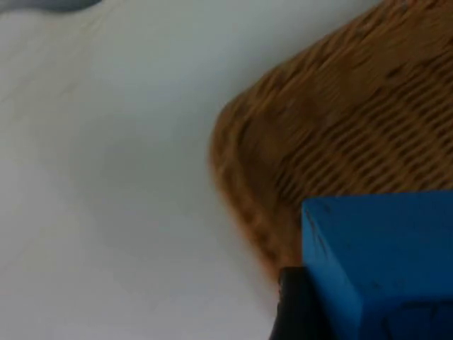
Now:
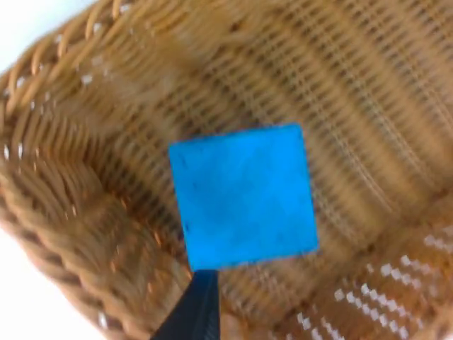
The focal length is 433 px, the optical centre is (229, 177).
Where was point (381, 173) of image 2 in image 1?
out of view
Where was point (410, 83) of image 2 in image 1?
out of view
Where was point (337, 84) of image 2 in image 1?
out of view
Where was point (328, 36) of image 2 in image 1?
out of view
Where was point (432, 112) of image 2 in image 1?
out of view
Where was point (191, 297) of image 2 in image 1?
on the gripper
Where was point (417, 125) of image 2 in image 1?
out of view
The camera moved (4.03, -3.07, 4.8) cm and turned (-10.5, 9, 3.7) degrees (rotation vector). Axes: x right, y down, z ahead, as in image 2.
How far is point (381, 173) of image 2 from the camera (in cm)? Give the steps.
In image 1: out of view, so can't triangulate
Depth by eye ≈ 22.2 cm
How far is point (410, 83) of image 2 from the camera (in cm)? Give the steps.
In image 1: out of view, so can't triangulate
Depth by eye ≈ 22.1 cm
